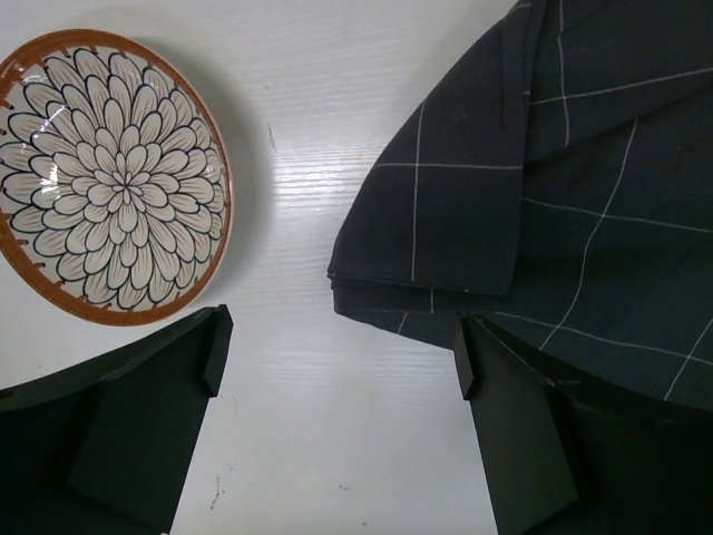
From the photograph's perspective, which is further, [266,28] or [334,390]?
[334,390]

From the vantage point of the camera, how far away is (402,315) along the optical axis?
0.314 meters

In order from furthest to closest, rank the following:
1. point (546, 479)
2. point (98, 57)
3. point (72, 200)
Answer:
point (72, 200), point (98, 57), point (546, 479)

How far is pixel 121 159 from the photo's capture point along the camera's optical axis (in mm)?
328

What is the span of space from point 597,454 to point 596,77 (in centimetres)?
26.7

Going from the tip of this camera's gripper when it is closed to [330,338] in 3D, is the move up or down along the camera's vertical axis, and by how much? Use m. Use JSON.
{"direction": "down", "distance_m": 0.036}

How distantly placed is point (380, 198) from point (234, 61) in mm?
142

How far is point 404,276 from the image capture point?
291mm

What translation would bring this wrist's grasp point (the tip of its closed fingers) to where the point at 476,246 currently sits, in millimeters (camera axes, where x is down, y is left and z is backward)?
(-32, -82, -129)

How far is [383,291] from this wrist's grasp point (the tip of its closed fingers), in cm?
16.6

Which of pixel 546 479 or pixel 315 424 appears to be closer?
pixel 546 479

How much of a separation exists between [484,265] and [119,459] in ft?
0.769

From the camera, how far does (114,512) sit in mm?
87

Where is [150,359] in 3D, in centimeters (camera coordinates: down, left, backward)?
(2.0, 4.8, -10.1)

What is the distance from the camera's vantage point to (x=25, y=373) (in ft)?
1.339

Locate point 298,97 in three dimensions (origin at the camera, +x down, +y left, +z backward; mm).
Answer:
(-120, 40, -302)

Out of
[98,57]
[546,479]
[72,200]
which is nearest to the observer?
[546,479]

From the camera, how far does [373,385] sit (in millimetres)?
349

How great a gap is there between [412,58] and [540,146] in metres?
0.100

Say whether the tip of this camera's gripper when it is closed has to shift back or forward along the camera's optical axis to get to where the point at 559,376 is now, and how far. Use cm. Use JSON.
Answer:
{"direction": "back", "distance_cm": 6.0}

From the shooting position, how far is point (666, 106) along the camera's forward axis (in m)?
0.260

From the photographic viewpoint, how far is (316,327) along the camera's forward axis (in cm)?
34.4

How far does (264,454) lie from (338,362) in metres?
0.117

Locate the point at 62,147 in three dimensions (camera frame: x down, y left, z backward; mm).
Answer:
(-94, 223, -329)

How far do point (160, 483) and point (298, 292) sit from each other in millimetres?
235

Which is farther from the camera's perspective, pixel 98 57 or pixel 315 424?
pixel 315 424

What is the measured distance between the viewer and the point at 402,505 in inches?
14.71
